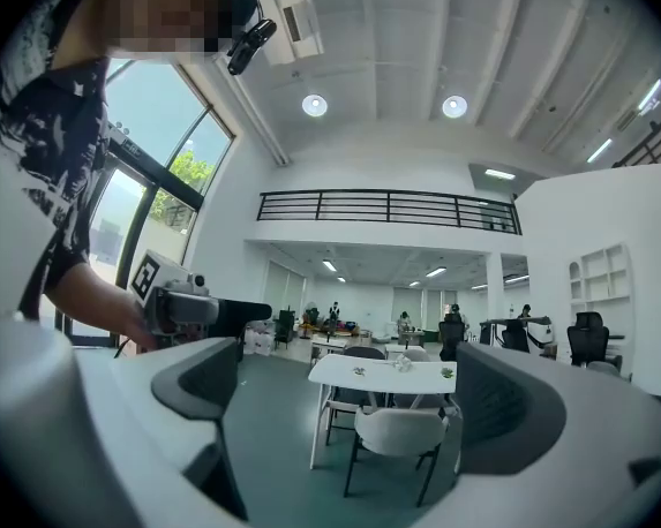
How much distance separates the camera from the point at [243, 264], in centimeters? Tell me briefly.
The point at [243, 264] is at a depth of 397.3 cm.

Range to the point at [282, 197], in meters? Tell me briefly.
The point at [282, 197] is at a depth of 4.177 m.

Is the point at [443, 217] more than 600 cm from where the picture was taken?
No.

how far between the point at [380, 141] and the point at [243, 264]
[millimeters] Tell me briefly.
Going straight from the point at [380, 141] to the point at [243, 264] covers 4661 mm.

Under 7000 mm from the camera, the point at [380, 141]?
Yes.

